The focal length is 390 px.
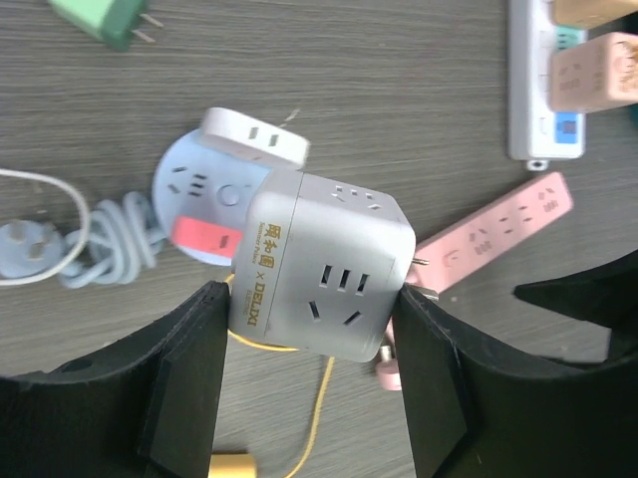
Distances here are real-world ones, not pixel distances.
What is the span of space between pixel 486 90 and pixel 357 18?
15.4 cm

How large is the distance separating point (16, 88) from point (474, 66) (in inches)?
15.04

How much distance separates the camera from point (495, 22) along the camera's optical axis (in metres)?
0.392

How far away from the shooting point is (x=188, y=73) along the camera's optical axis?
28.8cm

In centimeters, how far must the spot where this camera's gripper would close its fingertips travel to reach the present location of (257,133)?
11.5

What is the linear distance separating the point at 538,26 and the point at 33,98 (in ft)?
1.419

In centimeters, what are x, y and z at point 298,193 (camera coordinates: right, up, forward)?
(-0.7, 1.6, 13.3)

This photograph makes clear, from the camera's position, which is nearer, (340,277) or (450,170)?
(340,277)

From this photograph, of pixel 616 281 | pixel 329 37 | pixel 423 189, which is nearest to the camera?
pixel 616 281

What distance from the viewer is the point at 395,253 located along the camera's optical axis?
0.128 meters

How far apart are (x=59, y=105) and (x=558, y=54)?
42.7cm

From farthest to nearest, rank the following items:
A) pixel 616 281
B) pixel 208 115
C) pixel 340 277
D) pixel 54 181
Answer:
pixel 616 281 → pixel 54 181 → pixel 208 115 → pixel 340 277

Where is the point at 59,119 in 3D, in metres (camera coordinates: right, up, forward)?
(-0.175, 0.082, 0.260)

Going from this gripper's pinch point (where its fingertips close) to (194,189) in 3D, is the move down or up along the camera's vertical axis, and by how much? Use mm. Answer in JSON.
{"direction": "up", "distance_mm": 53}

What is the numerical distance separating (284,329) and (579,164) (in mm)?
463

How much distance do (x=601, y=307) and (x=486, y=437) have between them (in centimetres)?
30.9

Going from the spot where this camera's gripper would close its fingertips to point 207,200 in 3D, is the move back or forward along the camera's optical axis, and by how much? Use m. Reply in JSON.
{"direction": "forward", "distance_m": 0.121}

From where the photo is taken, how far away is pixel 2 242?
231 mm

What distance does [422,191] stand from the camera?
373 millimetres

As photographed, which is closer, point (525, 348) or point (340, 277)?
point (340, 277)

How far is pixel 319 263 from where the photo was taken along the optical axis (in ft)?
0.422

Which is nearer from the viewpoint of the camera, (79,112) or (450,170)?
(79,112)

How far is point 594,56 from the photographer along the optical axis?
1.117ft

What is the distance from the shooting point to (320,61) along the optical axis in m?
0.326

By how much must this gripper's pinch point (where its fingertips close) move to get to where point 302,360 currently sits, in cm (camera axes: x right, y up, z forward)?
(-1.2, -8.6, 18.9)

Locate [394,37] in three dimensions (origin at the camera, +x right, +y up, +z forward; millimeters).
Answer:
(67, 184, 350)

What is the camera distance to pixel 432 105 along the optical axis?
370 millimetres
